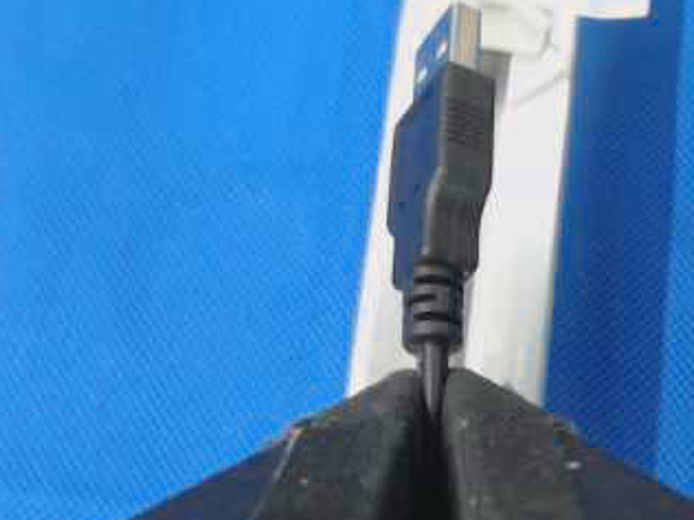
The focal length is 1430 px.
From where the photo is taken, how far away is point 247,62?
0.873 feet

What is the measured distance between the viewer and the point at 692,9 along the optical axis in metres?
0.27

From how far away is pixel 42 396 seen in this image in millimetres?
240

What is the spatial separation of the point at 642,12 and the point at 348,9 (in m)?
0.07

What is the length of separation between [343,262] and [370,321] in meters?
0.04

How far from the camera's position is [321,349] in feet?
0.80

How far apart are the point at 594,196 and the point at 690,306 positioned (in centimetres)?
2.6

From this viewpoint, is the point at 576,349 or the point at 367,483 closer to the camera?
the point at 367,483

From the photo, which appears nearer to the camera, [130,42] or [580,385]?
[580,385]

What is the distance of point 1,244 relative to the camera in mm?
251

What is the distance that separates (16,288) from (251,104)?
0.175 ft

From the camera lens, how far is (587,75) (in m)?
0.27

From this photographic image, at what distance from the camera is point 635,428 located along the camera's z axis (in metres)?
0.24

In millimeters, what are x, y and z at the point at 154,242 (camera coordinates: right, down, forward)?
(-33, -3, 251)

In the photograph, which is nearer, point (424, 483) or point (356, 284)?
point (424, 483)

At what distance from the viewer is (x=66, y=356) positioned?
0.24m

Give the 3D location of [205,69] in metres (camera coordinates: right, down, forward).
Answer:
(-0.026, -0.035, 0.265)

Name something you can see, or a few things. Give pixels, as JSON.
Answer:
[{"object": "wire", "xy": [444, 189]}]
